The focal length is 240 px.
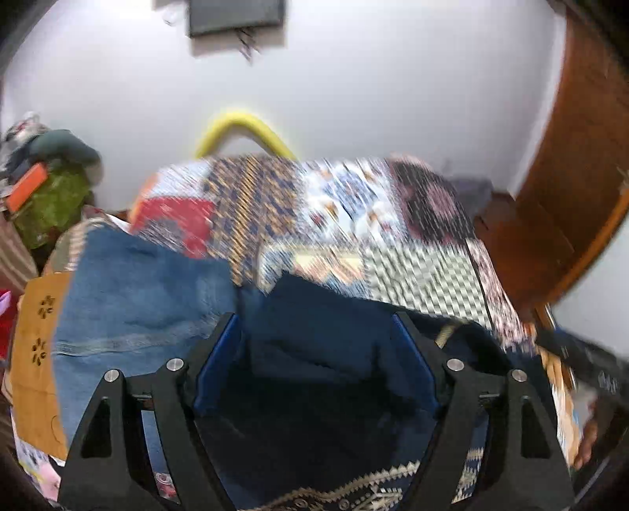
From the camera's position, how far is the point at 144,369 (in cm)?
14.7

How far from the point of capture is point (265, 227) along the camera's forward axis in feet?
1.290

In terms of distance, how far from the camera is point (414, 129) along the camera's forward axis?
110.4 centimetres

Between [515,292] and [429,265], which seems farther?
[515,292]

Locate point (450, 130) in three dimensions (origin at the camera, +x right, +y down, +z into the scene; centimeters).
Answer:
(78.6, -71.7, 111.4)

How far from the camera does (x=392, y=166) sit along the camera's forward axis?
0.510 meters

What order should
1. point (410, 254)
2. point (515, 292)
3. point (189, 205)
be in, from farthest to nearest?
point (515, 292) > point (410, 254) > point (189, 205)

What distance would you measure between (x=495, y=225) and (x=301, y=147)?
4.554 ft

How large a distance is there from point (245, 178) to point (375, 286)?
1.021 feet

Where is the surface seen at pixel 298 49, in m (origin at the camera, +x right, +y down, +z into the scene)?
(-0.070, -0.860, 0.745)

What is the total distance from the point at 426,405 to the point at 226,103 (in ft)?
3.836

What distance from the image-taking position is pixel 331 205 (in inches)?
16.18

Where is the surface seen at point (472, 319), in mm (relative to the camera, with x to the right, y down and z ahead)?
(276, 117, 349)

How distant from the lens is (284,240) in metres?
0.376

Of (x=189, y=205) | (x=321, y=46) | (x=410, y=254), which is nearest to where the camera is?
(x=189, y=205)

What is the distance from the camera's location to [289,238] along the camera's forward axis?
1.241 feet

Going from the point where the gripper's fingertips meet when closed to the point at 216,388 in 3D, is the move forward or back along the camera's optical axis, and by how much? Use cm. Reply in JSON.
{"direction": "back", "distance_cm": 5.9}

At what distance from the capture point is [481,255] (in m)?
0.447

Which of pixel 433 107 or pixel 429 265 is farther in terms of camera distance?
pixel 433 107

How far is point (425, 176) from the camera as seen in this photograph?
523 millimetres

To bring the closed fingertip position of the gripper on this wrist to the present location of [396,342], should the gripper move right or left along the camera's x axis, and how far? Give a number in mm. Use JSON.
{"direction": "right", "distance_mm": 37}

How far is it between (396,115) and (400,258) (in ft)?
3.264

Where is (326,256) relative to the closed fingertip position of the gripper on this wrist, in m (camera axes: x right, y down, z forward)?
(0.018, -0.030, 0.258)

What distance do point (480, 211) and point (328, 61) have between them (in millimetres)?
1157

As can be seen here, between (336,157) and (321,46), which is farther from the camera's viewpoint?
(336,157)

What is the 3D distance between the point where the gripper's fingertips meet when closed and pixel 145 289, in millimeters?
182

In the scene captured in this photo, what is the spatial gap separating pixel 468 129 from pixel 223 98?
1.362m
